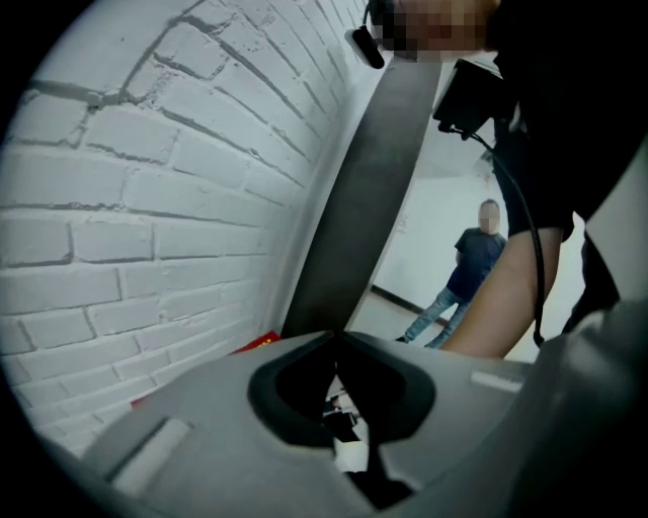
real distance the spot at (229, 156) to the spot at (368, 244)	0.354 m
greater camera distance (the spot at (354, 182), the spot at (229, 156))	The spot at (354, 182)
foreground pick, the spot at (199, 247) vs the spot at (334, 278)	The spot at (199, 247)
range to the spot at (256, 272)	0.340 m
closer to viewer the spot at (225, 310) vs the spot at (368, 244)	The spot at (225, 310)
